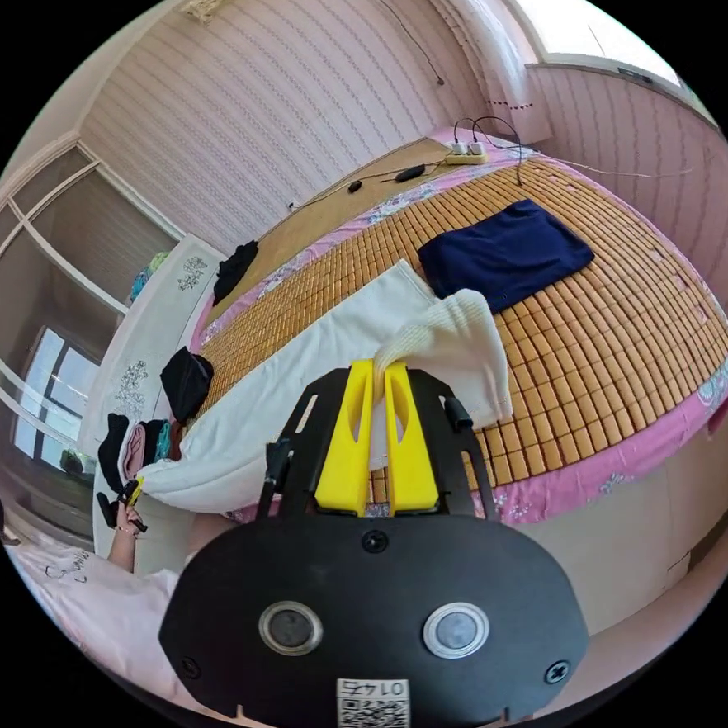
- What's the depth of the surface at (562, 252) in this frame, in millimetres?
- Roughly 286 mm.
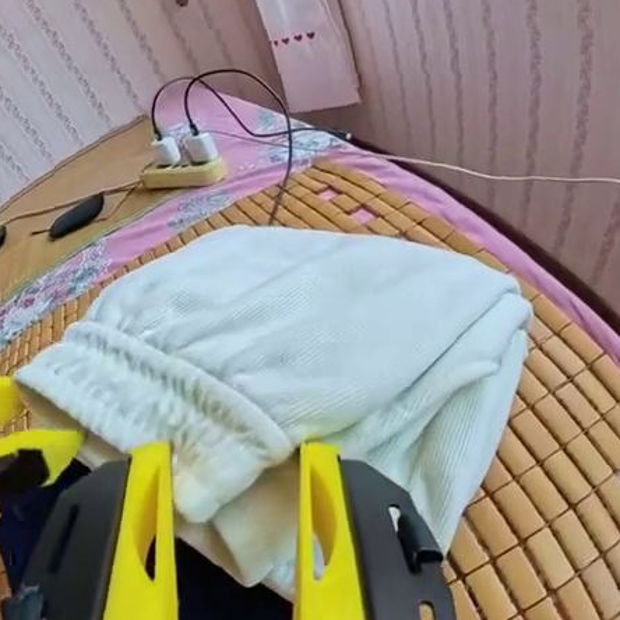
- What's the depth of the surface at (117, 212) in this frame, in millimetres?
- Roughly 687 mm.
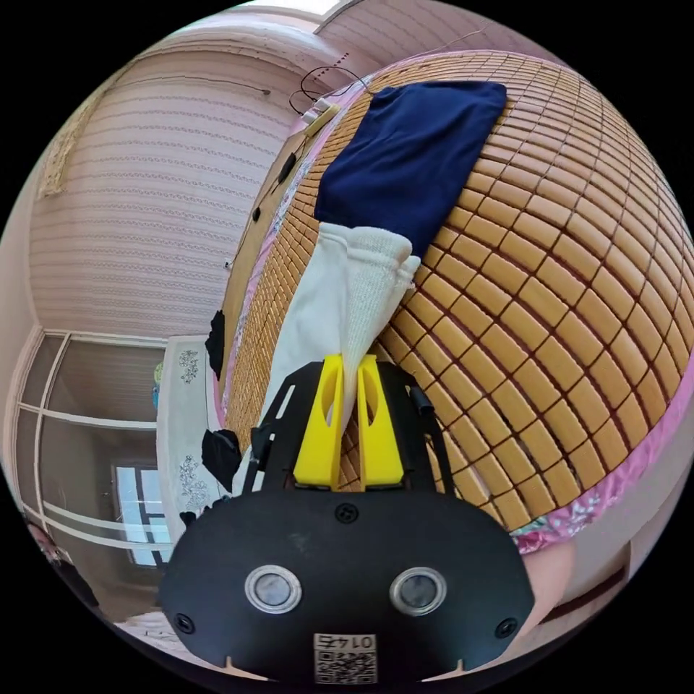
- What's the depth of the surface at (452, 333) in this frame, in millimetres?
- Roughly 155 mm.
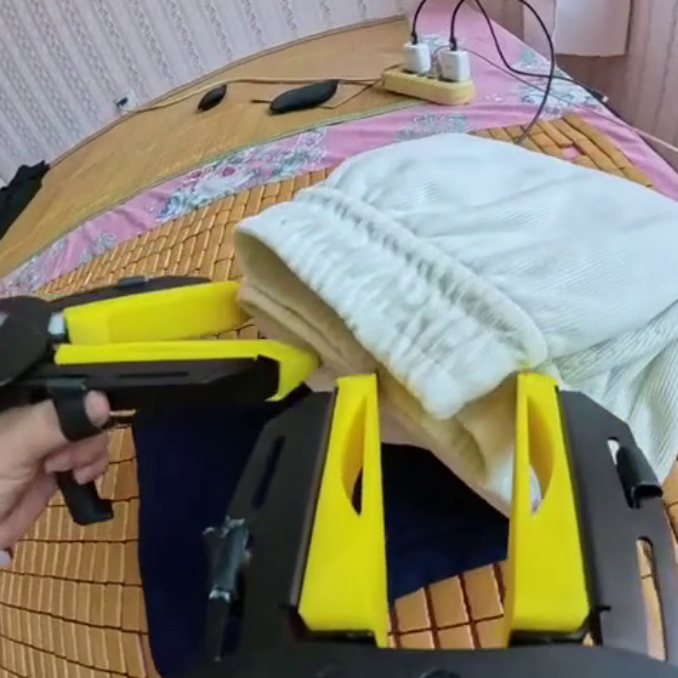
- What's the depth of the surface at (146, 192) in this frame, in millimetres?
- Roughly 708 mm.
